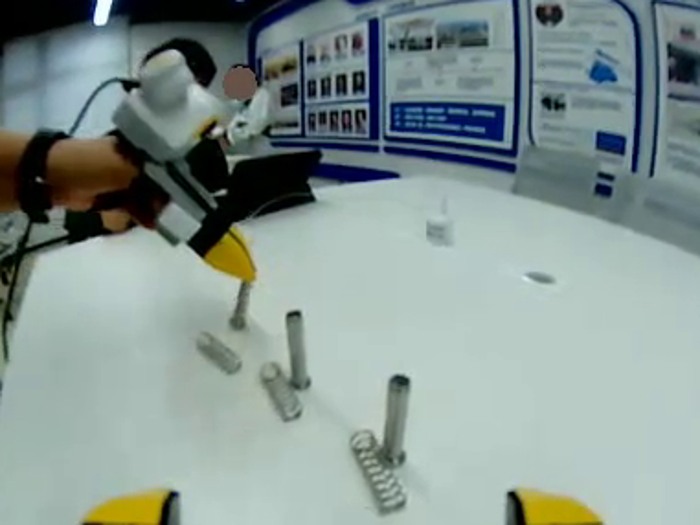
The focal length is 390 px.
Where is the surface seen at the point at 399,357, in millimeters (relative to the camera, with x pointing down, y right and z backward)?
(74, 39, -297)

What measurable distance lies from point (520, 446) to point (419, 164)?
270.7 centimetres

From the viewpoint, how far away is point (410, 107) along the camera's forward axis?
265.3 centimetres

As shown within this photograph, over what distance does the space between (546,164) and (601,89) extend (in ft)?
1.825

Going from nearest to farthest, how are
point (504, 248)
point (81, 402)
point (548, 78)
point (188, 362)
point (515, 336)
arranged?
1. point (81, 402)
2. point (188, 362)
3. point (515, 336)
4. point (504, 248)
5. point (548, 78)

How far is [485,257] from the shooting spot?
0.523 m

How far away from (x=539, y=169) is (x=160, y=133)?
197.5cm

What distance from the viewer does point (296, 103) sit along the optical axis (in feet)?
12.325

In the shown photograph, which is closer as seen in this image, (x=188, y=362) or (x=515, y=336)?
(x=188, y=362)

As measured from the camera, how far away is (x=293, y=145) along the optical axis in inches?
156.62

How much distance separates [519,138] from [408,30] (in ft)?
3.883

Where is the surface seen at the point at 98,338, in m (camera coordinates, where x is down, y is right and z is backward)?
(0.067, -0.247, -0.316)

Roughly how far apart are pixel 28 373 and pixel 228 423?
222 mm

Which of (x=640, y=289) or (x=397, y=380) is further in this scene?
(x=640, y=289)

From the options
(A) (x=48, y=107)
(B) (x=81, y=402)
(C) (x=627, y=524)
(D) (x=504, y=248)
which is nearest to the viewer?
(C) (x=627, y=524)

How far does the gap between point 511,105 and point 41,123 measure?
4222 mm

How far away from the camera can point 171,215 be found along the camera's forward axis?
26.2 centimetres

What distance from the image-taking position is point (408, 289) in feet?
1.376

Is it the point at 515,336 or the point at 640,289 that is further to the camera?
the point at 640,289

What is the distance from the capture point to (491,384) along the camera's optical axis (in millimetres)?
261

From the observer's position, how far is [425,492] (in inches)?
6.87

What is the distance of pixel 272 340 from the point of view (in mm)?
319

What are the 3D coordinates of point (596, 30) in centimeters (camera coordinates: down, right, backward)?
(-128.9, 128.3, -146.5)
